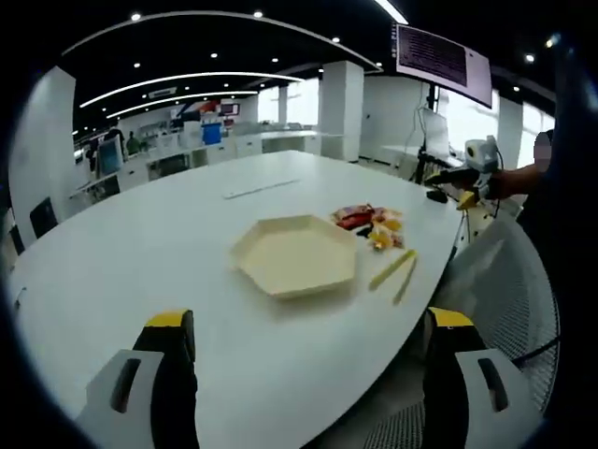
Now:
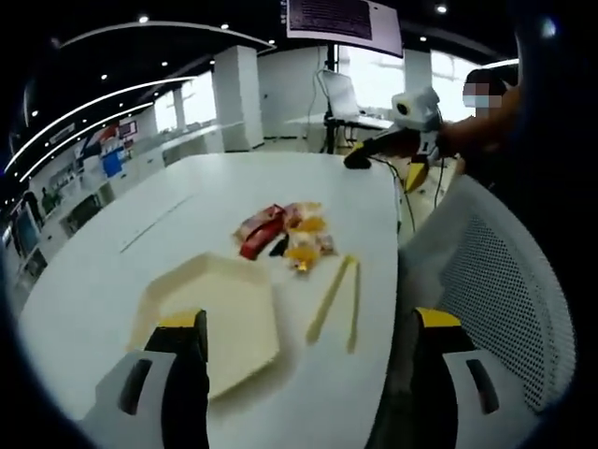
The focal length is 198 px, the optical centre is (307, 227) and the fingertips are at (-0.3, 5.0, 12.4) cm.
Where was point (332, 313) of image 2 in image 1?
[390, 279]
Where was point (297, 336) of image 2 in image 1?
[362, 283]
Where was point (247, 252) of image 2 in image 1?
[341, 226]
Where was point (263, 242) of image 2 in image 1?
[354, 225]
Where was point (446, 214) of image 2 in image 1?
[487, 238]
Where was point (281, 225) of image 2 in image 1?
[369, 219]
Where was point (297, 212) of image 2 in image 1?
[383, 214]
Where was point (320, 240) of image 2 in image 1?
[394, 236]
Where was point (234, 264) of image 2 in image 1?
[333, 228]
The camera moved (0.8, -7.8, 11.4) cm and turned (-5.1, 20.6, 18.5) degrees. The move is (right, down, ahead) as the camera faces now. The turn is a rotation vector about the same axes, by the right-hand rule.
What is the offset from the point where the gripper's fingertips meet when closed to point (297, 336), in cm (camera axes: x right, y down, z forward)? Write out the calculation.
Match in image 1: (362, 283)
Lens distortion: too large to triangulate
Depth: about 20.3 cm
Right of the camera: about -1.1 cm
Down from the camera: about 12.4 cm
From the fingertips = (right, down, depth) - fingertips = (-1.1, 12.4, 20.3) - (-0.3, 5.0, 12.4) = (-0.8, 7.4, 7.9) cm
Is that point where the fingertips would close? no
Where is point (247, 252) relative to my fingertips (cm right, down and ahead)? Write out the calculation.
Match in image 1: (341, 226)
Lens distortion: small
Corrected for the turn = (341, 226) rotated by (5.1, -20.6, -18.5) degrees = (265, 209)
Shift in y = 209 - 252 = -43 px
Pixels from centre = 209 - 227 = -18 px
Depth = (focal length * move down - pixels from centre * move ahead) / shift = (198 * (-7.8) - (-18) * 11.4) / (-43) = (-1544.4 - (-205.2)) / (-43) = -1339.2 / (-43) = 31.1 cm
Right of the camera: about -9.8 cm
Down from the camera: about 3.9 cm
From the fingertips = (right, down, depth) - fingertips = (-9.8, 3.9, 31.1) - (-0.3, 5.0, 12.4) = (-9.5, -1.1, 18.7) cm
Is that point where the fingertips would close? no
